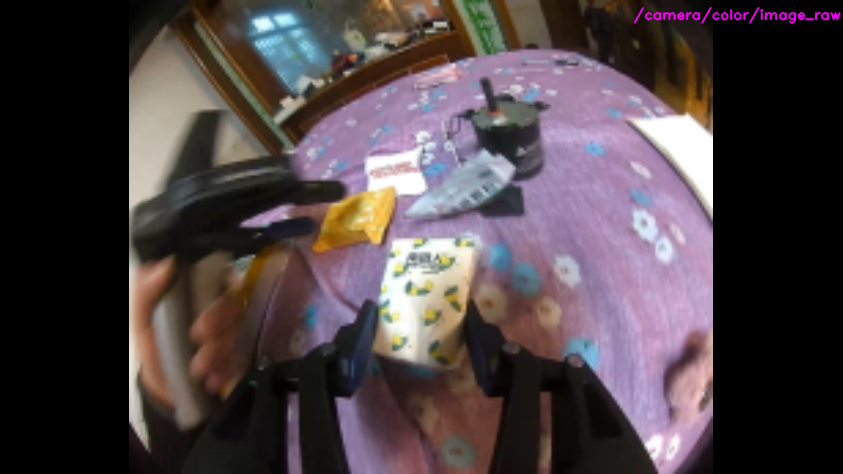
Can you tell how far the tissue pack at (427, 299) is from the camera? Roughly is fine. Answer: 11 centimeters.
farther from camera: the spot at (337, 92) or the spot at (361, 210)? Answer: The spot at (337, 92).
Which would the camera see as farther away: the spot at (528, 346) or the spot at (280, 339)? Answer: The spot at (280, 339).
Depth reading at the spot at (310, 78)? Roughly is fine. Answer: 90 centimeters.
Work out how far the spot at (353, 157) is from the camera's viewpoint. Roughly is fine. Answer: 32 centimeters.
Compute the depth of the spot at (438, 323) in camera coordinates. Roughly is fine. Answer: 10 centimeters.
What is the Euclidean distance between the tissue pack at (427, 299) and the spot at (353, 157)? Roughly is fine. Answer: 29 centimeters.
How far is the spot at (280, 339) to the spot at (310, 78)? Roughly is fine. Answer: 136 centimeters.
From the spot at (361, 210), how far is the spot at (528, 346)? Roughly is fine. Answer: 17 centimeters.
